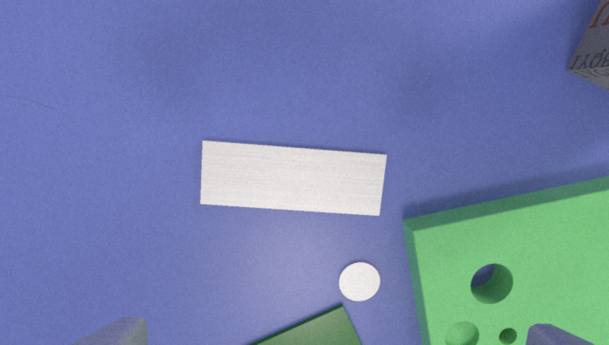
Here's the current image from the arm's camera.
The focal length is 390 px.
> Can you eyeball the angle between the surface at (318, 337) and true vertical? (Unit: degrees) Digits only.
90
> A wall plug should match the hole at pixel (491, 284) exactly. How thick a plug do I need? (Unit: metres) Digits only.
0.024
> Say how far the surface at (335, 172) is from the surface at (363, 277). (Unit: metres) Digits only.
0.064
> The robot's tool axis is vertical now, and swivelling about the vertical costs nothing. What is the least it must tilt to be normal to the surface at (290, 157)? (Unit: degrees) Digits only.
0
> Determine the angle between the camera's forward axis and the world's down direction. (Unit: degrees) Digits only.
11
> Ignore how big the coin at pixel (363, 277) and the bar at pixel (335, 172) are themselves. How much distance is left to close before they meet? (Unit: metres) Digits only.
0.029
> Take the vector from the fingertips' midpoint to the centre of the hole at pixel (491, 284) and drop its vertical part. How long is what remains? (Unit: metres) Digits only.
0.105
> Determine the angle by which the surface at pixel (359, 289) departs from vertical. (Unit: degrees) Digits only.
90
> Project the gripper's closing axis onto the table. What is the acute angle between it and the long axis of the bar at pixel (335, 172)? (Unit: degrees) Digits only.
4
